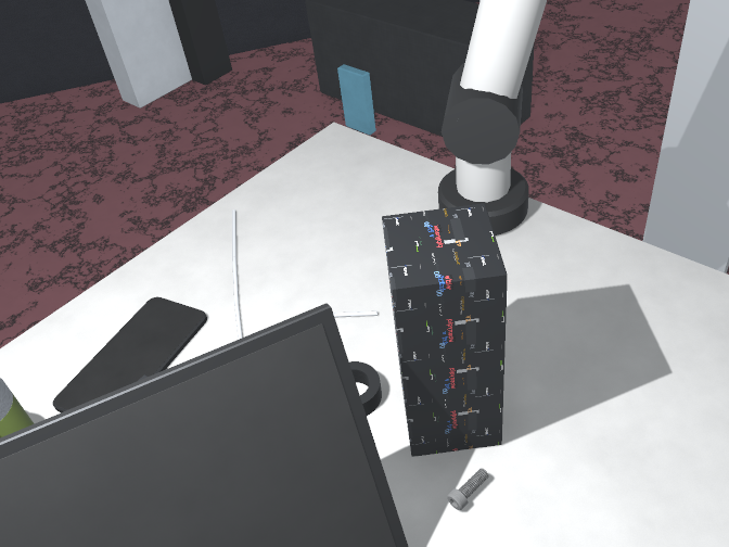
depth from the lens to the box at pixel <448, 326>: 50.8 centimeters
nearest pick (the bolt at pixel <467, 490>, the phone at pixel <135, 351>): The bolt
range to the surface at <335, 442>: 49.1 centimeters
